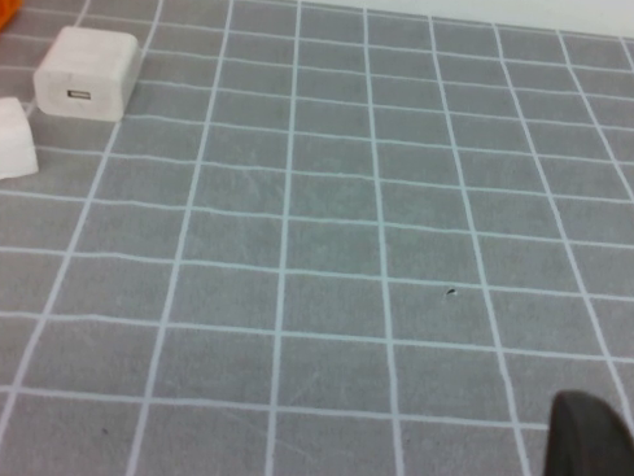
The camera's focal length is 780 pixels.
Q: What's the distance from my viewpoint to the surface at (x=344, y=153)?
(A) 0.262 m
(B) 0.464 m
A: B
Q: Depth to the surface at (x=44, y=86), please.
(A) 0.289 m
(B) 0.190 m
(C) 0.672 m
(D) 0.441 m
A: D
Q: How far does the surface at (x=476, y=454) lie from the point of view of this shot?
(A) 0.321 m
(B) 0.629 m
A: A
